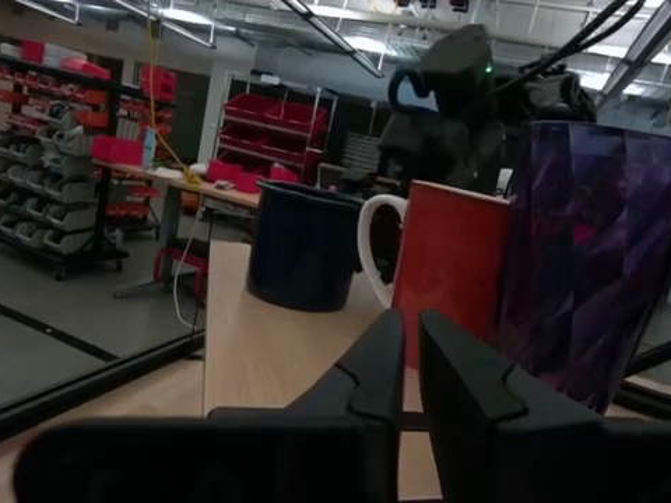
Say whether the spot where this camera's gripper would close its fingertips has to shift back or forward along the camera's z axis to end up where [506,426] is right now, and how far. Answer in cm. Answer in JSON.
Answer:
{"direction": "back", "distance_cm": 5.3}

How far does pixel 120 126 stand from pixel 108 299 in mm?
1335

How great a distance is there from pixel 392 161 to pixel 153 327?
2.742 meters

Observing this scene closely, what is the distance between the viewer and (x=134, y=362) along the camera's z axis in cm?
51.2

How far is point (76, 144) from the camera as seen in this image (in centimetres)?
337.8

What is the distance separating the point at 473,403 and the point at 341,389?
0.76 inches

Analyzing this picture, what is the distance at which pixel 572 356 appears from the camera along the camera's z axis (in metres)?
0.201

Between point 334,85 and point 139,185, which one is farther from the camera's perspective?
point 334,85

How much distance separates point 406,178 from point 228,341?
0.223m

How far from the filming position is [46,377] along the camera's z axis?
83.69 inches

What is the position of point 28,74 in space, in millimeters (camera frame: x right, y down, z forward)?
(-2334, -1354, 3676)

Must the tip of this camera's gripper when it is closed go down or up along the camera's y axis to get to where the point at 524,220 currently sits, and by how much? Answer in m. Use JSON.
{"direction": "up", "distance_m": 0.036}

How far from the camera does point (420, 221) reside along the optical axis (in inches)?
10.70

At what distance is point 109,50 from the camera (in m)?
5.201

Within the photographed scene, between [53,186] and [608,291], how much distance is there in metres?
3.984

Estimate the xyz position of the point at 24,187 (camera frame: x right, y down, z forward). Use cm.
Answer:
(-234.4, -48.2, 363.7)

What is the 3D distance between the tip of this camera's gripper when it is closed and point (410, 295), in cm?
17.8

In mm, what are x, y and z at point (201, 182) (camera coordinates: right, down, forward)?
(-851, -446, 3014)

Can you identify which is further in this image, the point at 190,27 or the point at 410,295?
the point at 190,27

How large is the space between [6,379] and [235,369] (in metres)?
2.314

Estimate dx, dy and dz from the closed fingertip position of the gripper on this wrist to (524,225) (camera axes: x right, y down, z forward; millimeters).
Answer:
(72, -33, 105)

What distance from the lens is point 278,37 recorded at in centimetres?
539.6

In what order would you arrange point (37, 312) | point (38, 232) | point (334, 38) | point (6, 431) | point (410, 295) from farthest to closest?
point (334, 38) → point (38, 232) → point (37, 312) → point (6, 431) → point (410, 295)

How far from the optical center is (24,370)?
2143 mm

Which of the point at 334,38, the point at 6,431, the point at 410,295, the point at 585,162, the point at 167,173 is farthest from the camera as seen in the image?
the point at 334,38

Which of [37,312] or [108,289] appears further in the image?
[108,289]

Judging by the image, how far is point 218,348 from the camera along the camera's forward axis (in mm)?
268
